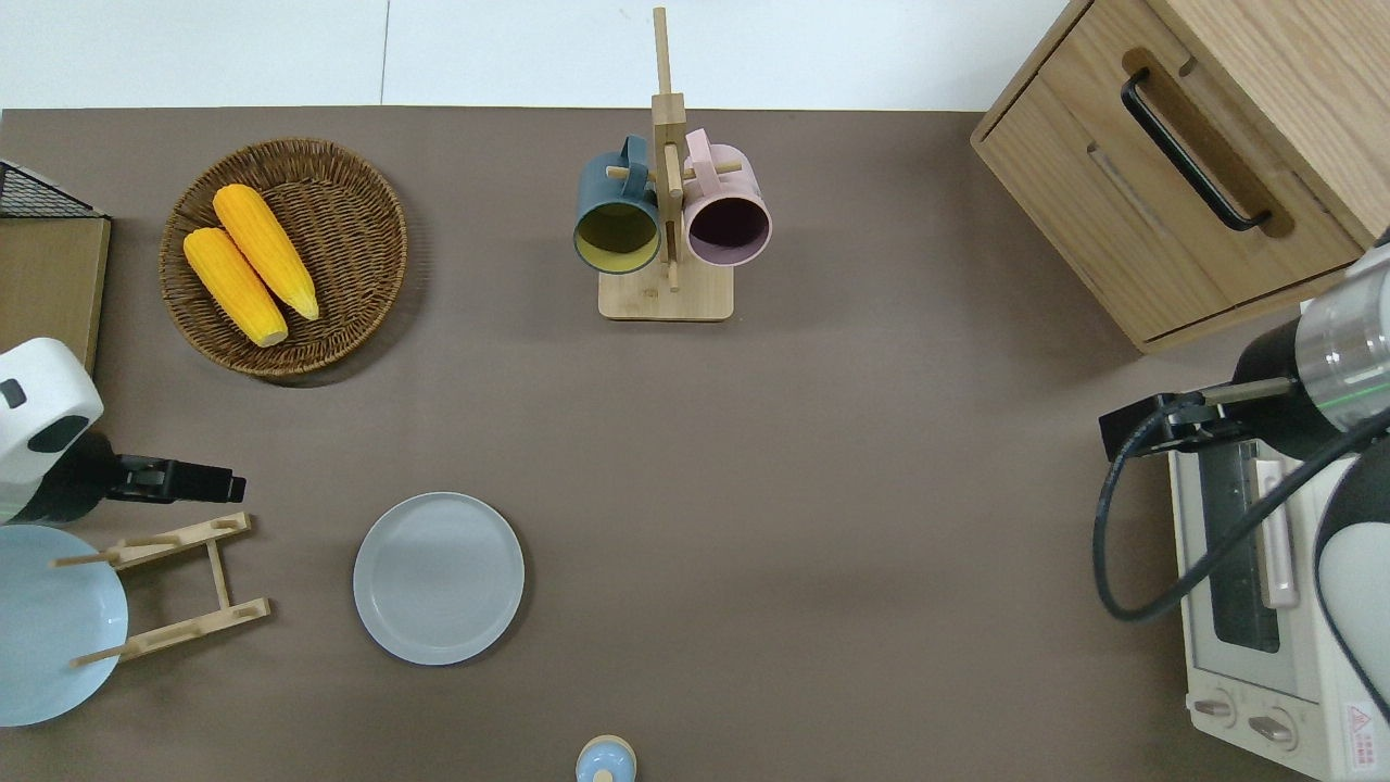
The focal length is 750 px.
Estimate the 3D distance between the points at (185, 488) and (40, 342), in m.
0.14
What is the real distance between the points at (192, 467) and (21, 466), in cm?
11.0
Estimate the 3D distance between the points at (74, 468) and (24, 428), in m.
0.06
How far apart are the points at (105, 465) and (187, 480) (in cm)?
5.0
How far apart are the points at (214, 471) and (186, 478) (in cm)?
2.3
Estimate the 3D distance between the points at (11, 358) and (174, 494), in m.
0.13
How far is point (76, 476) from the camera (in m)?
0.51
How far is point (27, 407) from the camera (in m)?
0.46
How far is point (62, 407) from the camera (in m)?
0.47
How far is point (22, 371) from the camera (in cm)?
46.9
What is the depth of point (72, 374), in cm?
47.5
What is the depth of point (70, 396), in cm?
46.6
